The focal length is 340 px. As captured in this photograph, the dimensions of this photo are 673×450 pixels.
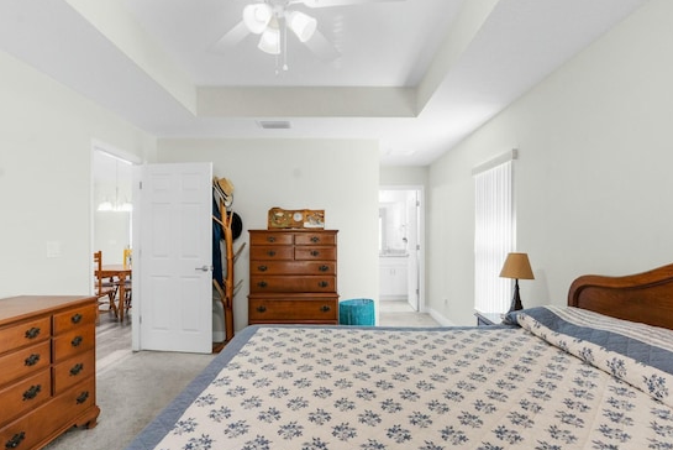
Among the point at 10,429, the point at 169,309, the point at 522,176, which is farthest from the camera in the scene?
the point at 169,309

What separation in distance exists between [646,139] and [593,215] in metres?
0.52

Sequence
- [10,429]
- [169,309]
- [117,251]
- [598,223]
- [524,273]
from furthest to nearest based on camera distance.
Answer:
1. [117,251]
2. [169,309]
3. [524,273]
4. [598,223]
5. [10,429]

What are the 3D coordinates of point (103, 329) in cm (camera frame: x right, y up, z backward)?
(-321, -144, -454)

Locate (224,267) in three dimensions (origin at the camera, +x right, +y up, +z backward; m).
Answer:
(-1.37, -0.52, -4.05)

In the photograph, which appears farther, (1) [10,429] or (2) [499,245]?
(2) [499,245]

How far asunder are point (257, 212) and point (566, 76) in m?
3.29

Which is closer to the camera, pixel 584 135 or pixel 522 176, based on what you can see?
pixel 584 135

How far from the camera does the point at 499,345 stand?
1700 millimetres

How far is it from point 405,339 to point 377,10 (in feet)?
7.08

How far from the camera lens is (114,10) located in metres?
2.19

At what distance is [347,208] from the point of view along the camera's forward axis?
426 cm

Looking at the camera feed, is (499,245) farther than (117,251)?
No

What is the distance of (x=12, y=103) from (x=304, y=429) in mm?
2858

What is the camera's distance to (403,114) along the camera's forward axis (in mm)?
3489

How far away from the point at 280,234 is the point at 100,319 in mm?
3620

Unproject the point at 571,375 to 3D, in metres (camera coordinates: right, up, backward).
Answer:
(0.93, -0.60, -1.32)

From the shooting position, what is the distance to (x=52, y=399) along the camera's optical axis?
1937mm

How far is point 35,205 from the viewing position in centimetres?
243

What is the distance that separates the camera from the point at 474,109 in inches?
128

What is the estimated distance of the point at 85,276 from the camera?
2.88 m

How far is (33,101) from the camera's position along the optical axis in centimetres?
244

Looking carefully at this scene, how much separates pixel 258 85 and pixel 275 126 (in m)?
0.46
